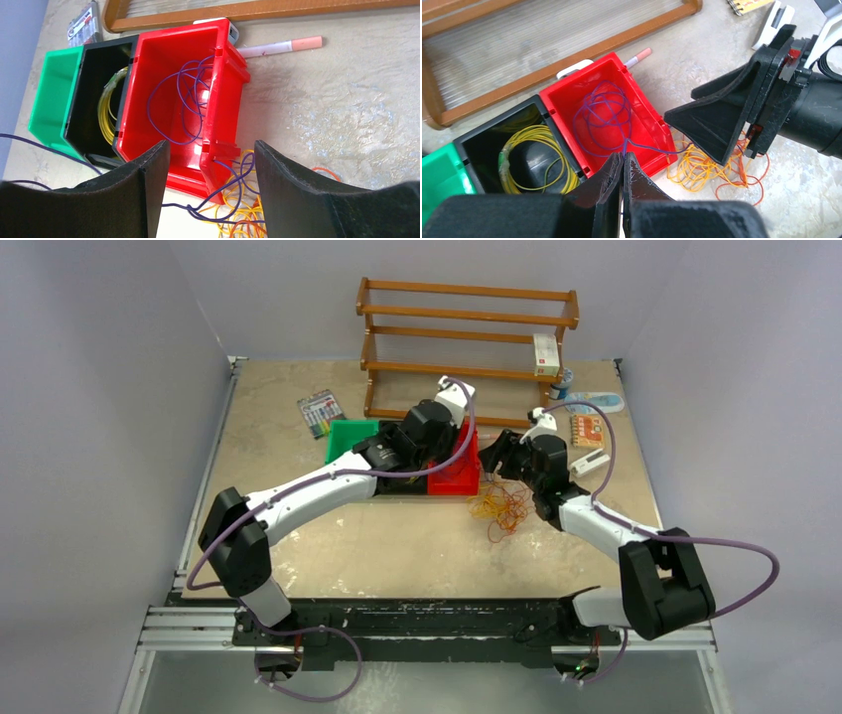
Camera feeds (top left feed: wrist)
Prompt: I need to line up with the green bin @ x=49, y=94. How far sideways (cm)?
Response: Looks like 29.1 centimeters left.

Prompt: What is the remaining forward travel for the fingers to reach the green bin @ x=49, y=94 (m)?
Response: It's 0.194 meters.

